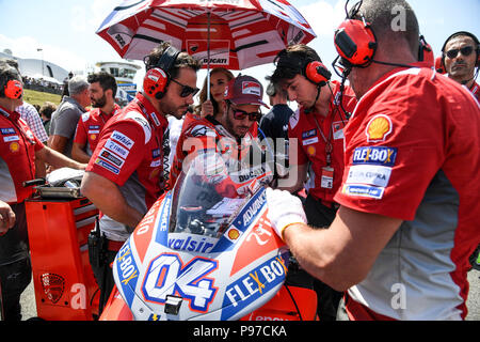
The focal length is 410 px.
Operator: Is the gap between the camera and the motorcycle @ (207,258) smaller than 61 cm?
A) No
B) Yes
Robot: A)
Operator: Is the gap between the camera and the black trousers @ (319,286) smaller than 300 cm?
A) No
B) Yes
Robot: B)
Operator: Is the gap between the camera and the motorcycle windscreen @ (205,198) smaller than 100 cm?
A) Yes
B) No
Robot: B)
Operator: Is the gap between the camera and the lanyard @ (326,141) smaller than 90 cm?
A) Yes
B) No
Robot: B)
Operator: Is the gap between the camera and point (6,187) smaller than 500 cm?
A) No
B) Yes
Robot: B)
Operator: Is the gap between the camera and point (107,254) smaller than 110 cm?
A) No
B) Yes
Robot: A)
